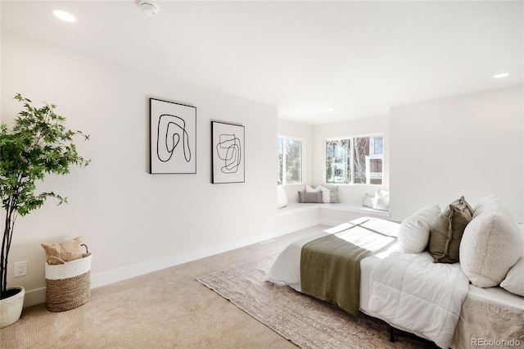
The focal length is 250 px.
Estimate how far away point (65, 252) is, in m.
2.28
